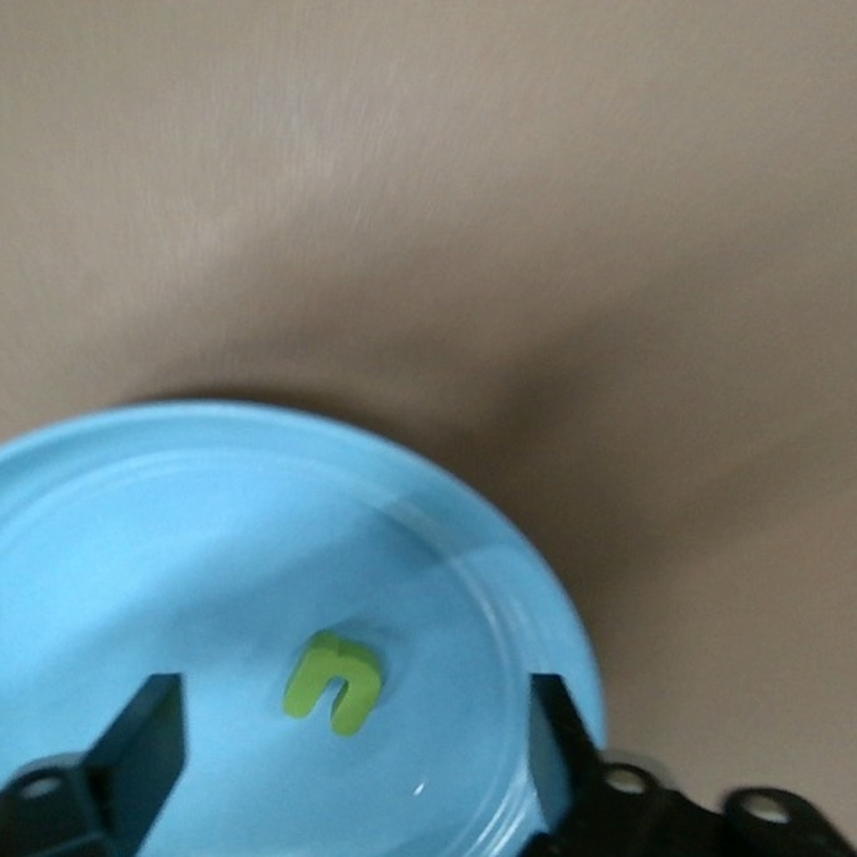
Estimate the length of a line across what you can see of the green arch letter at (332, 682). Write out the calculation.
Actual size: about 2.3 cm
Edges: (296, 668), (376, 700)
Size in the image = sqrt((376 - 296)^2 + (700 - 668)^2) = 86 px
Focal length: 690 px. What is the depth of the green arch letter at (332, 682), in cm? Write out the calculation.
Depth = focal length * actual size / size in the image = 690 * 2.3 / 86 = 18.5 cm
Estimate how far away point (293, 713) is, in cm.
18.6
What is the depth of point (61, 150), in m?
0.16
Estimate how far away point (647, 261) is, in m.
0.17
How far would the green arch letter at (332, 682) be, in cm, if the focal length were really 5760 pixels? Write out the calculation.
Depth = focal length * actual size / size in the image = 5760 * 2.3 / 86 = 154.0 cm
